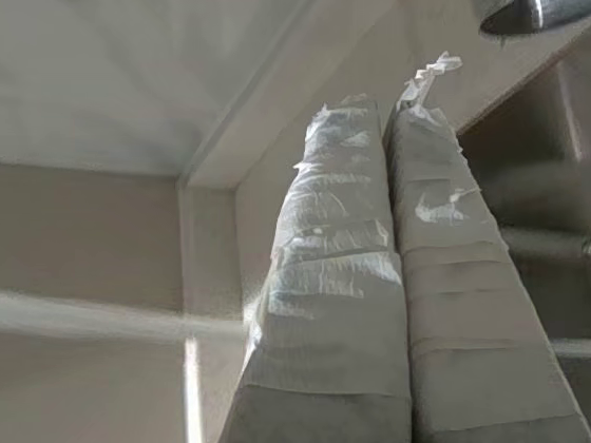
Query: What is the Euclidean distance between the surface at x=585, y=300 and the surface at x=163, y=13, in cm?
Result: 34
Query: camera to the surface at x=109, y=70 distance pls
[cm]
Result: 44
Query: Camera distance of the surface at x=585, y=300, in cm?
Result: 48
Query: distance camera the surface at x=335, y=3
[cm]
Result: 38
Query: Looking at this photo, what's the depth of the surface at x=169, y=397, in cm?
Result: 53
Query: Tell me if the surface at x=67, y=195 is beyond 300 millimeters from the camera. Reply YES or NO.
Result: YES
